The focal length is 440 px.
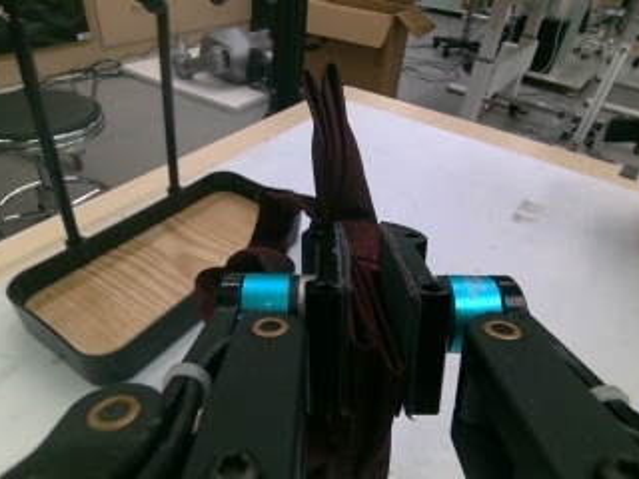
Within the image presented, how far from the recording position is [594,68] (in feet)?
10.154

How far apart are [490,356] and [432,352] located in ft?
0.052

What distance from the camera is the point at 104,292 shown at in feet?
0.961

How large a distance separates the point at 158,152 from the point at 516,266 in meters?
1.669

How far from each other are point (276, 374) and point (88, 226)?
38.3 centimetres

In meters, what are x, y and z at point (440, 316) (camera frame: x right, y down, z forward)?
(0.021, 0.014, 0.077)

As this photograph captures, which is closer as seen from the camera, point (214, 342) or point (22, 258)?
point (214, 342)

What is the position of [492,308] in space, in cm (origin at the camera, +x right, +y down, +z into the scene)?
(3.2, 1.3, 7.9)

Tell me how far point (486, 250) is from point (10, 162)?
180.2 cm

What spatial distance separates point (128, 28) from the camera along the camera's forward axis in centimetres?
253.3

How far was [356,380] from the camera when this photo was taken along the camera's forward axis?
84mm

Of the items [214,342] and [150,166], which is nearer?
[214,342]

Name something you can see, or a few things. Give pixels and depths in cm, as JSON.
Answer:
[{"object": "tray", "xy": [118, 358], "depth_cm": 23.8}, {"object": "strap", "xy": [340, 158], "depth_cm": 13.8}]

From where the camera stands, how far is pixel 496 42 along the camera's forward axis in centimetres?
179.6

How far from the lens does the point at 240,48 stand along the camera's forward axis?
88.47 inches

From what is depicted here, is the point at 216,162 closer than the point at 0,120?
Yes

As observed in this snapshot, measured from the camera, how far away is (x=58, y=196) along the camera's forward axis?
0.909ft

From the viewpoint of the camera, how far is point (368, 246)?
0.124 metres
